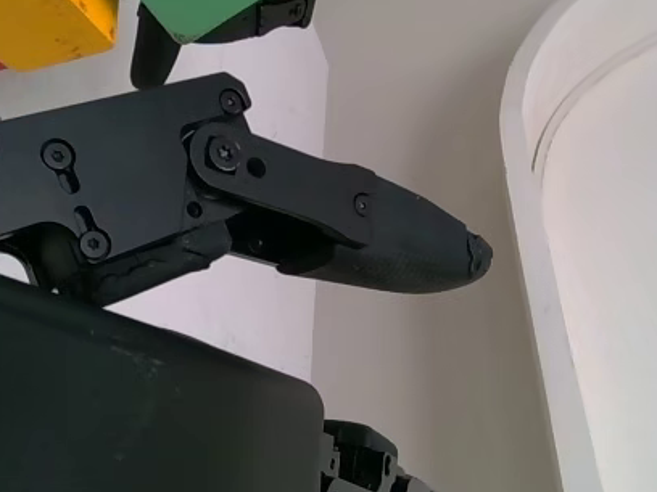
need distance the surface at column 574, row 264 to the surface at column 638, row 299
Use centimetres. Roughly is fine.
10cm
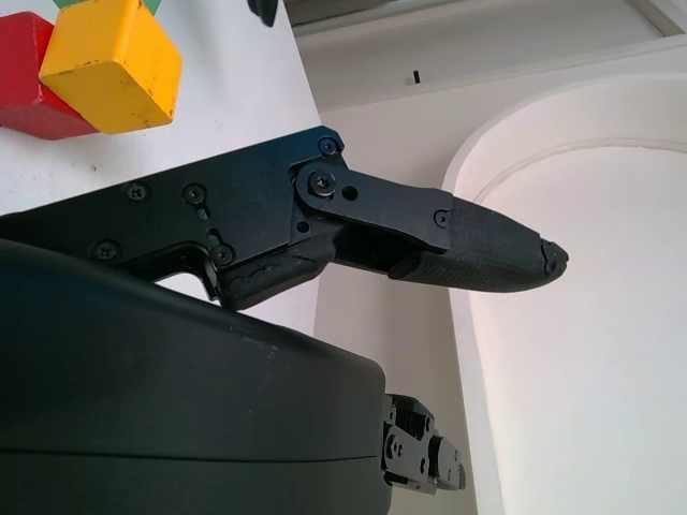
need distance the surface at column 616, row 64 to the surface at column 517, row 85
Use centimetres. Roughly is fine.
30cm
